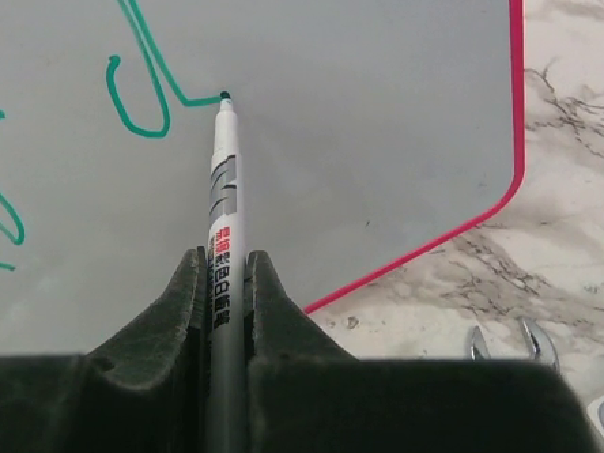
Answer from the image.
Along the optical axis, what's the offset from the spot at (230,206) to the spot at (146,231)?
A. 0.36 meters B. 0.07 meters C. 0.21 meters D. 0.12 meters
B
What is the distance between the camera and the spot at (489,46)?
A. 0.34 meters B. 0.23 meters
B
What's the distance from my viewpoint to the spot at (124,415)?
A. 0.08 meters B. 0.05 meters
B
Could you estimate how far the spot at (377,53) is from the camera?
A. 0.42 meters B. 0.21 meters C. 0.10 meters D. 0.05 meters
B
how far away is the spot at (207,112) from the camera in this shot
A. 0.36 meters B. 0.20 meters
B
